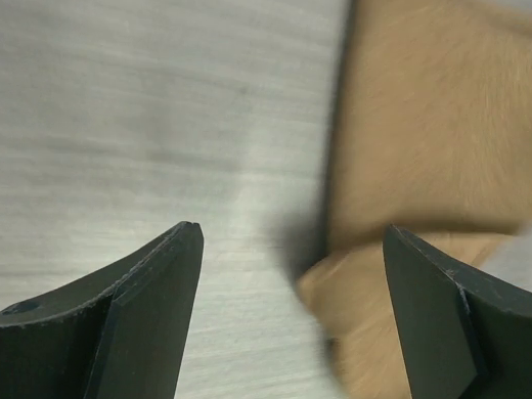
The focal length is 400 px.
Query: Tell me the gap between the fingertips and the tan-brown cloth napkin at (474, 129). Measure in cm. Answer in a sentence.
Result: The gap is 26.6 cm.
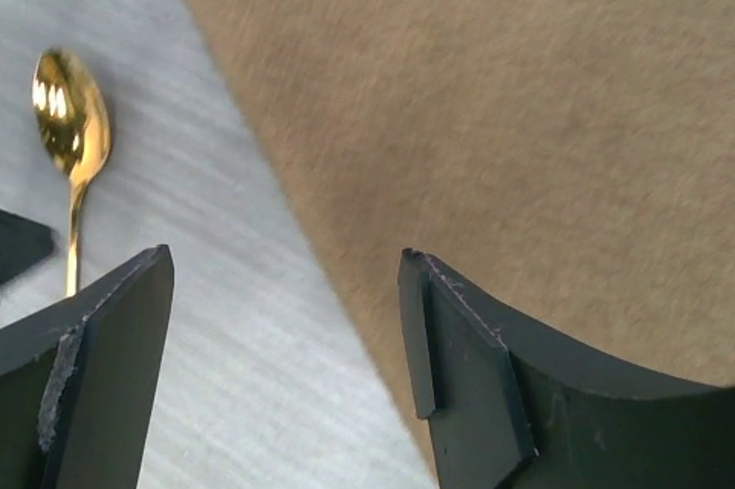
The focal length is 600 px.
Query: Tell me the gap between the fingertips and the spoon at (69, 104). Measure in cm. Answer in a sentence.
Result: The gap is 18.6 cm.
